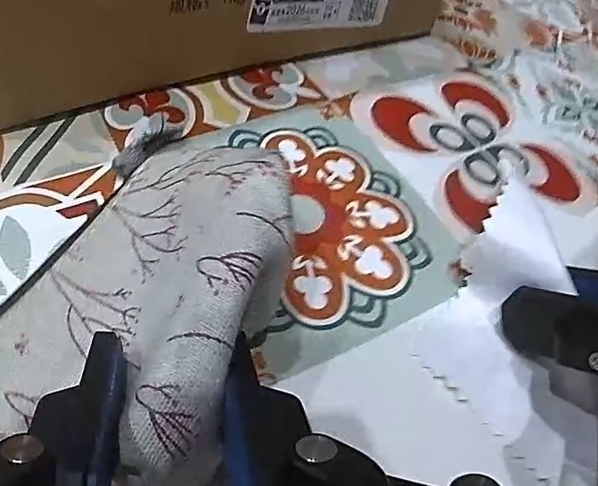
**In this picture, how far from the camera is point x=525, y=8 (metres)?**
0.324

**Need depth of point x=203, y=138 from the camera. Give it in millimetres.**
195

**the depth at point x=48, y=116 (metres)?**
0.191

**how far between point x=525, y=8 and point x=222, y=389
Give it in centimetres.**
33.9

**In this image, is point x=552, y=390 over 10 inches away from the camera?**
no

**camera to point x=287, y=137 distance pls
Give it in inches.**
7.9

